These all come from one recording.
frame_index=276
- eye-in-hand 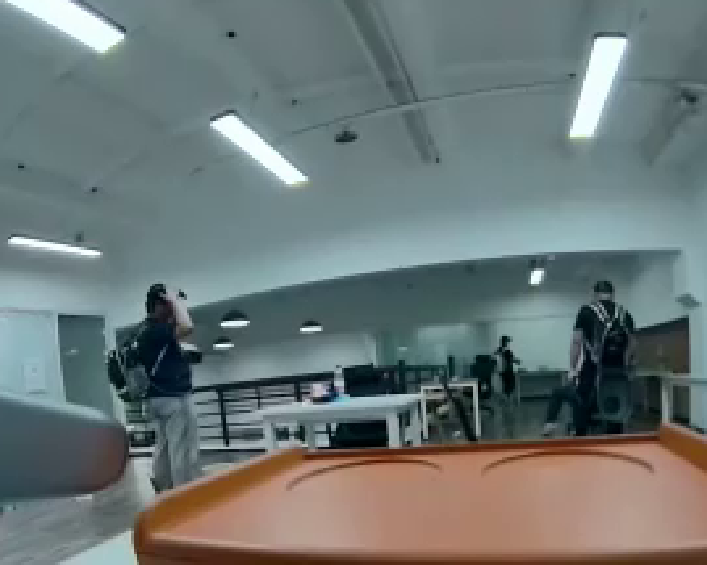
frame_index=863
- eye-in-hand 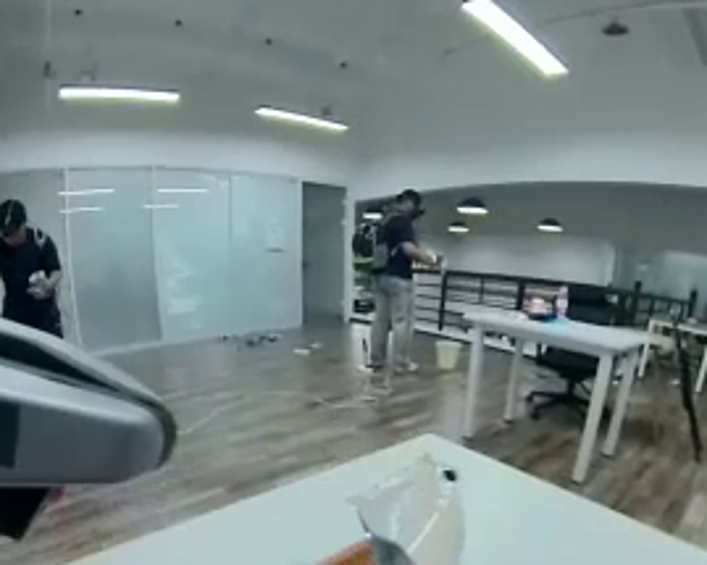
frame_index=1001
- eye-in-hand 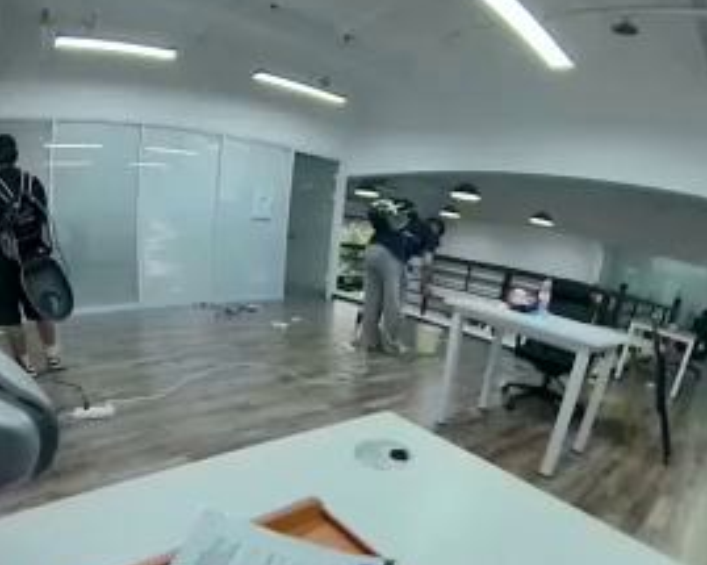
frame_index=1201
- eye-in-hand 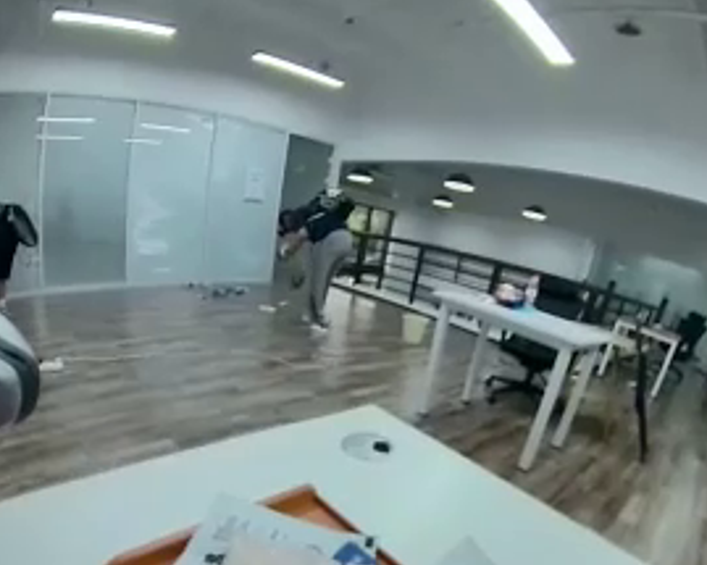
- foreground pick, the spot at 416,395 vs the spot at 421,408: the spot at 421,408
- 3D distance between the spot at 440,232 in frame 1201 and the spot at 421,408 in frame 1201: 4.6 m
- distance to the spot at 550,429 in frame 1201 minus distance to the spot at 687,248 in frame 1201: -2.1 m
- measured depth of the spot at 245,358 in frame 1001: 3.3 m
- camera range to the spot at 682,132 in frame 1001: 3.3 m
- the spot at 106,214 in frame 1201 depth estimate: 4.9 m
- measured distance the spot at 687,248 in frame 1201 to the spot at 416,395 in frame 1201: 4.6 m
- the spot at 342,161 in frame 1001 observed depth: 6.7 m
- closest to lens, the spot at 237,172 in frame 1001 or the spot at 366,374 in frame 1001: the spot at 366,374 in frame 1001
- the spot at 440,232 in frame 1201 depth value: 6.5 m
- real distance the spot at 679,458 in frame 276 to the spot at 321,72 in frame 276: 4.1 m
